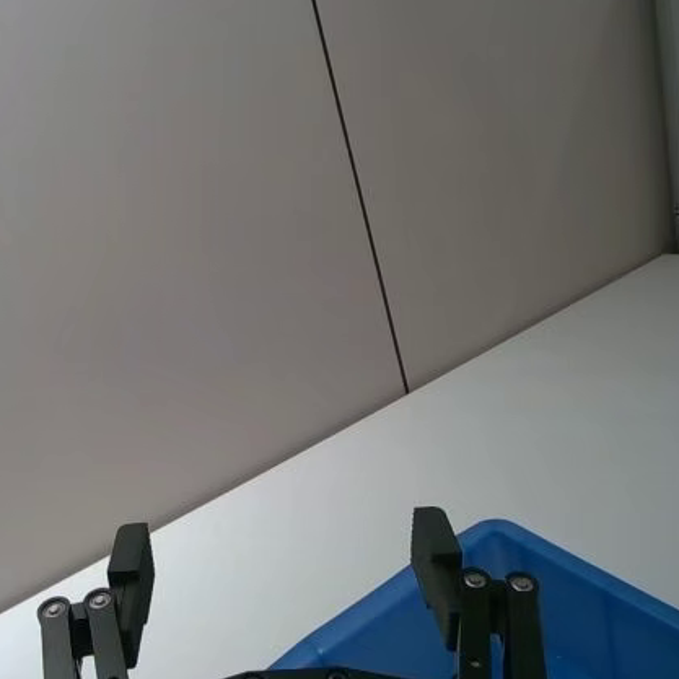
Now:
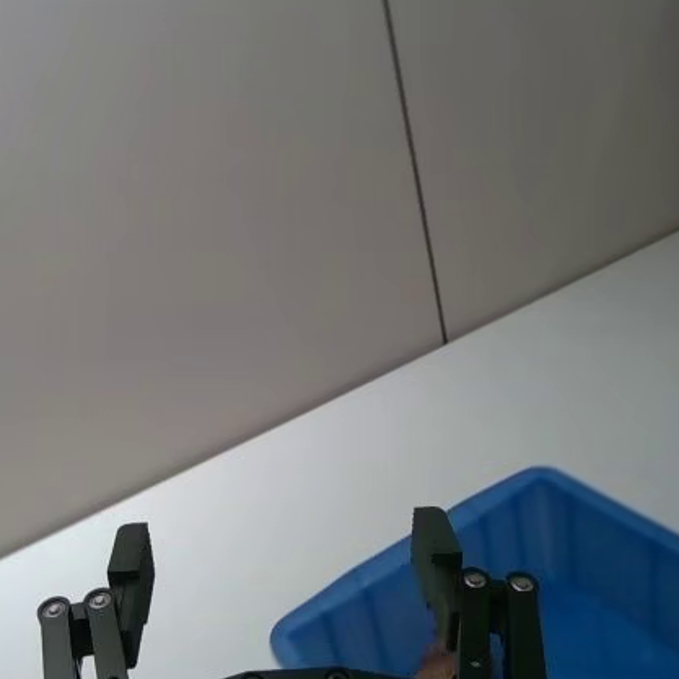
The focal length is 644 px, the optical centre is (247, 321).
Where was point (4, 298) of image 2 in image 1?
out of view
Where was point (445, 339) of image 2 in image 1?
[406, 389]
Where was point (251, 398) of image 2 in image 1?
[214, 455]
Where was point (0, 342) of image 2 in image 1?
out of view
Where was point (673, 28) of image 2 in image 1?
[604, 87]
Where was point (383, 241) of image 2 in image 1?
[340, 295]
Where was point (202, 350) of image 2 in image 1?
[163, 409]
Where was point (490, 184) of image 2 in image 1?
[442, 236]
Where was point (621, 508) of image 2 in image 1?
[571, 559]
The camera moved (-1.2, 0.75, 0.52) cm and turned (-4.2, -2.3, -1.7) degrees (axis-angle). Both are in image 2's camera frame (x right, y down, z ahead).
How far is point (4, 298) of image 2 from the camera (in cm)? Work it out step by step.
Match in image 1: out of view, so can't triangulate
Depth by eye ≈ 46.8 cm
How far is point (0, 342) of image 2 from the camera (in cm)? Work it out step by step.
Match in image 1: out of view, so can't triangulate
Depth by eye ≈ 47.4 cm
